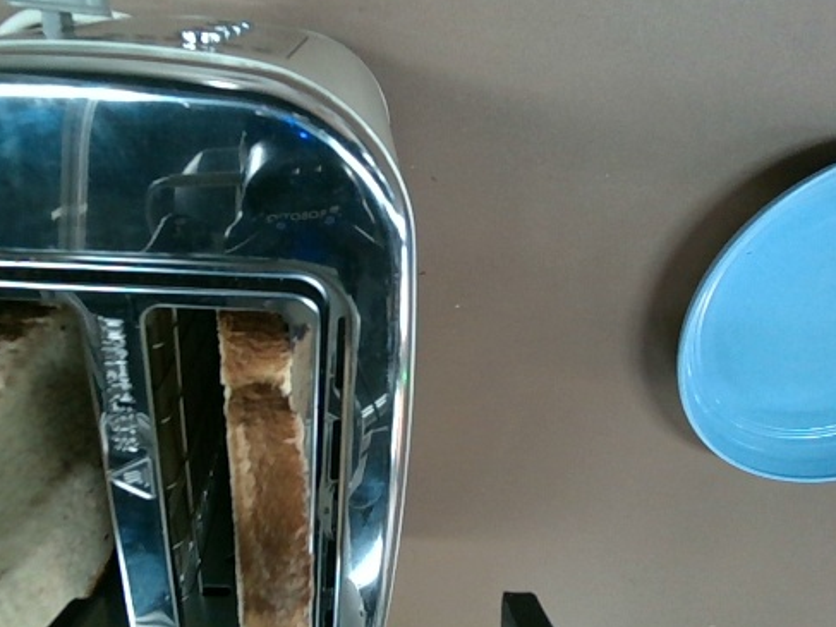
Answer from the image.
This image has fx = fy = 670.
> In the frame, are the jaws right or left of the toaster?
right
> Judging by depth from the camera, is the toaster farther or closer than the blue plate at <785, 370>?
closer
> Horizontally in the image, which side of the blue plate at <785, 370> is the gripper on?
left
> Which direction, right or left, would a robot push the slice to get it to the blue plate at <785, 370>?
right
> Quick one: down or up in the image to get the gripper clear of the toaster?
down
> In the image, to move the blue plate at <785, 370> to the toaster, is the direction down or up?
up
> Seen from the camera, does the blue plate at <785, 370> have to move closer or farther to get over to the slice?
closer
